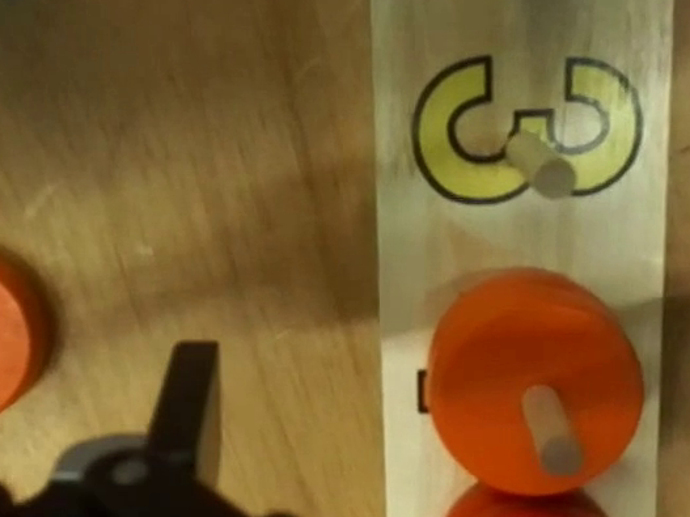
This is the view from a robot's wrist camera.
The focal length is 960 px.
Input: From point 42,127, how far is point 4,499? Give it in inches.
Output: 4.0 in
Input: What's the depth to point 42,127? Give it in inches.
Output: 7.5 in
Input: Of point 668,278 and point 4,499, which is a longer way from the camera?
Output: Point 668,278
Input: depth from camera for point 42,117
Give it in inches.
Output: 7.5 in
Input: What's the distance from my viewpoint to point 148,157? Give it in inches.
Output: 7.6 in
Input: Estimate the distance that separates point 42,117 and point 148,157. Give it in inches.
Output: 0.9 in
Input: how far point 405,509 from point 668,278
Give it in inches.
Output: 2.8 in
